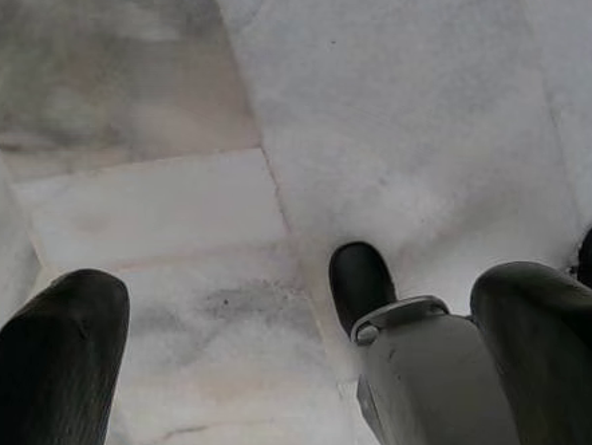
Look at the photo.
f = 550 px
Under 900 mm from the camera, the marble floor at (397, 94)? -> Yes
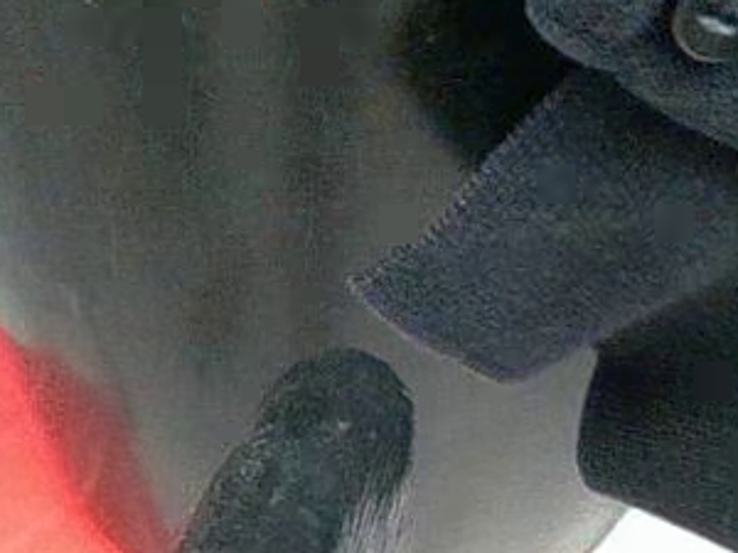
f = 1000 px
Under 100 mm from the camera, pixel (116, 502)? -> No
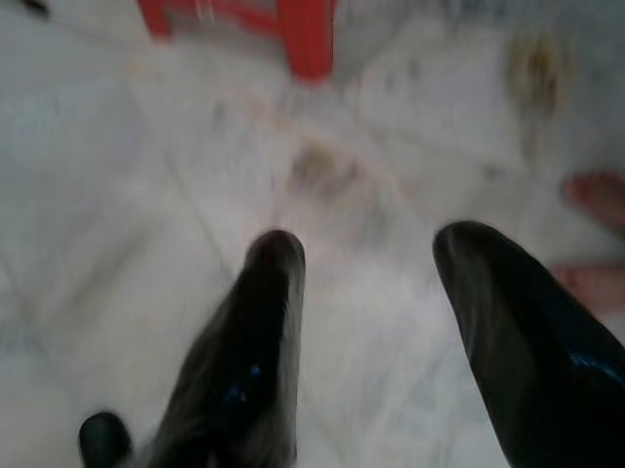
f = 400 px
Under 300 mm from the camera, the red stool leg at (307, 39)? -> No
